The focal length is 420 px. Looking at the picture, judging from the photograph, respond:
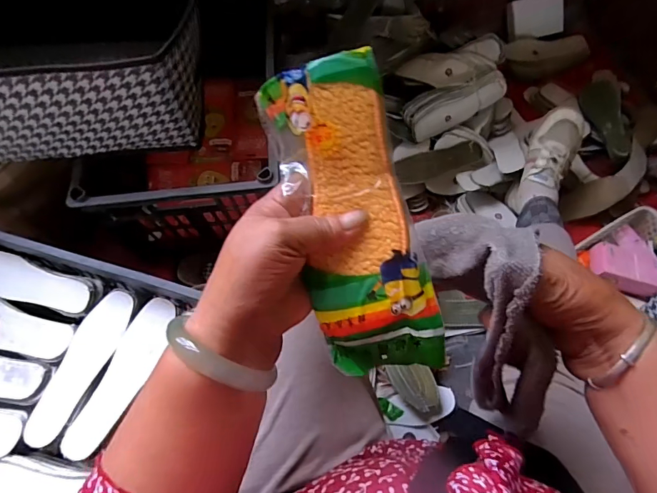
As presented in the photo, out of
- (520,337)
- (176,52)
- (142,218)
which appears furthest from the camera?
(142,218)

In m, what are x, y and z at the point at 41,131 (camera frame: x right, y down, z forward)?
(-0.426, -0.172, 0.649)

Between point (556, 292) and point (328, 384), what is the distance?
0.227m

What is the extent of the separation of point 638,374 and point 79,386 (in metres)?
0.679

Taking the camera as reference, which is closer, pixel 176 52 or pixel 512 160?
pixel 176 52

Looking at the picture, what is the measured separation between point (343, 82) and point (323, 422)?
11.57 inches

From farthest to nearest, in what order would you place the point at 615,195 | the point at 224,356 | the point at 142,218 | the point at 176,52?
the point at 615,195 > the point at 142,218 > the point at 176,52 > the point at 224,356

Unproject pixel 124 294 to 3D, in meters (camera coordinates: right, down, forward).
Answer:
(-0.313, 0.073, 0.665)

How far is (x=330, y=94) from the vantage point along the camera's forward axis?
257 millimetres

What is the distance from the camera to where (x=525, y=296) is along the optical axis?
0.237m

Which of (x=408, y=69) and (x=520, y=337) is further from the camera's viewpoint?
(x=408, y=69)

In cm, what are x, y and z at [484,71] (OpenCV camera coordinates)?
(36.2, -40.4, 93.9)

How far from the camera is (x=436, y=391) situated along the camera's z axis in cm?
71.4

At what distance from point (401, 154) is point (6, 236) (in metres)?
0.721

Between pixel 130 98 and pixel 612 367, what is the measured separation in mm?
651

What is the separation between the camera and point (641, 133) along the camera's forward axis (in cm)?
99.1

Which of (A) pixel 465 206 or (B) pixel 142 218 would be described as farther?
(A) pixel 465 206

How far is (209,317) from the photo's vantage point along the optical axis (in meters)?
0.249

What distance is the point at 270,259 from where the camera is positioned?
240mm

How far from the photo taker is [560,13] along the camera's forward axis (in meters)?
1.156

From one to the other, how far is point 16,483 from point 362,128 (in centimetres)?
66.9

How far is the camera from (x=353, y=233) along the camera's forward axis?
0.871 feet

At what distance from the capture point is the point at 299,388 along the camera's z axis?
1.266 feet
